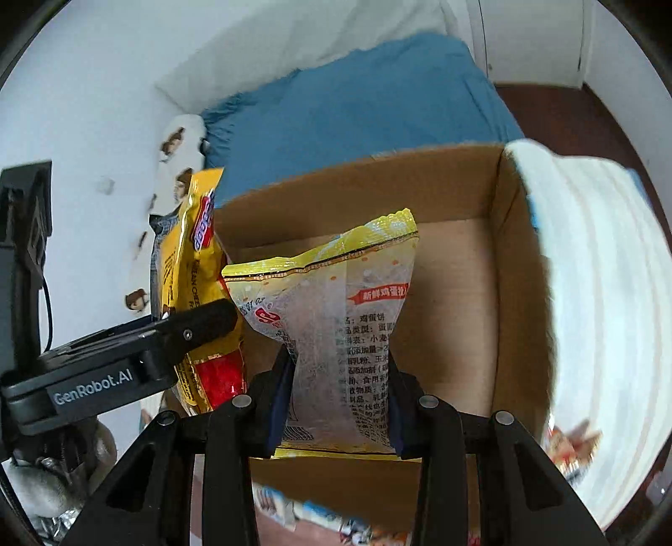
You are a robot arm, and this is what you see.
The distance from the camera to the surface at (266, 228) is thirty-one centimetres.
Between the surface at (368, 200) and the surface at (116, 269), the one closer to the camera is the surface at (368, 200).
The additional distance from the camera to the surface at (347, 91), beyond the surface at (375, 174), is eighty-five centimetres.
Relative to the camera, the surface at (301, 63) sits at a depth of one hundred ten centimetres.
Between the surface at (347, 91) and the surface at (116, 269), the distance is one hundred forty centimetres.
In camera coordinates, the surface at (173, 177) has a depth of one hundred five centimetres.
